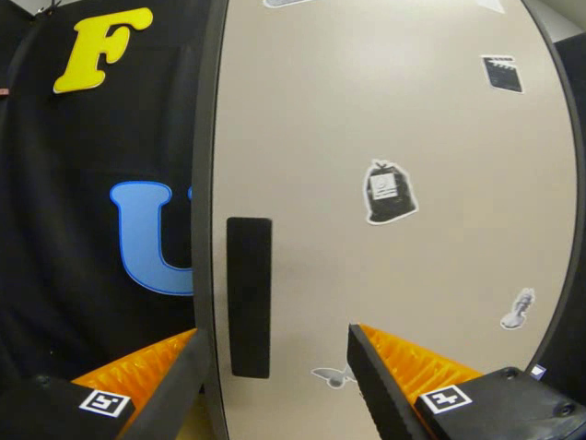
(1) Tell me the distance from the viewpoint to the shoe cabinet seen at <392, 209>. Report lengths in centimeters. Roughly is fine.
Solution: 21 centimetres
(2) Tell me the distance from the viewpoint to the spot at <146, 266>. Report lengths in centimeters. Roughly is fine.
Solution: 65 centimetres
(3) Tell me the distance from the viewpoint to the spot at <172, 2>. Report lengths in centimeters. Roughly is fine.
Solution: 58 centimetres
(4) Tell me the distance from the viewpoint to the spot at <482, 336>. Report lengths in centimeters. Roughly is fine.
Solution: 22 centimetres
